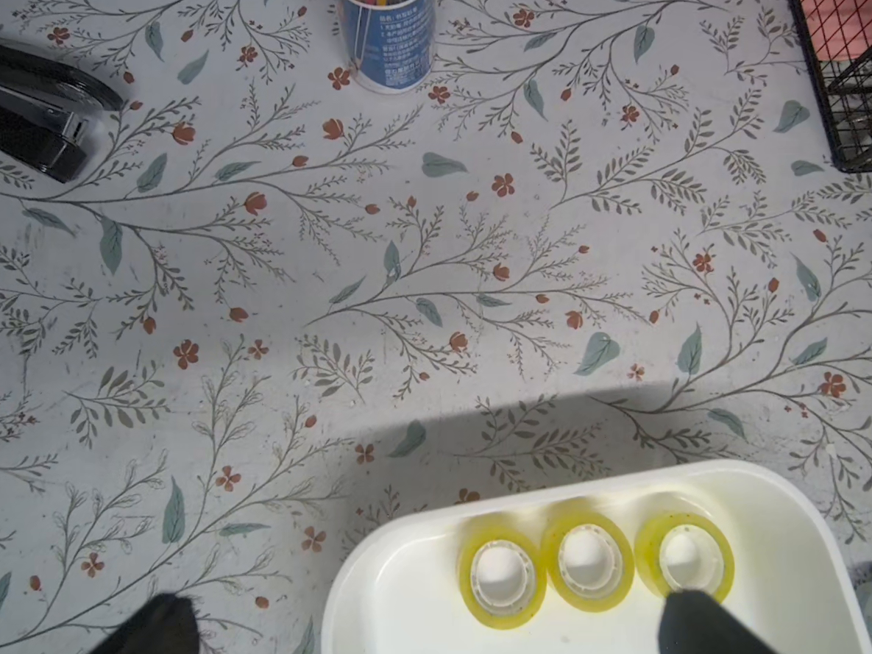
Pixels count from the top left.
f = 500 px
[request] After releasing the black stapler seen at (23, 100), which way in the camera image should the wrist move to get to the tape roll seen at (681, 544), left or right?
[reply] Right.
[request] If something were placed exactly halfway between the black stapler and the tape roll, would it appear to the right of the black stapler?
[reply] Yes.
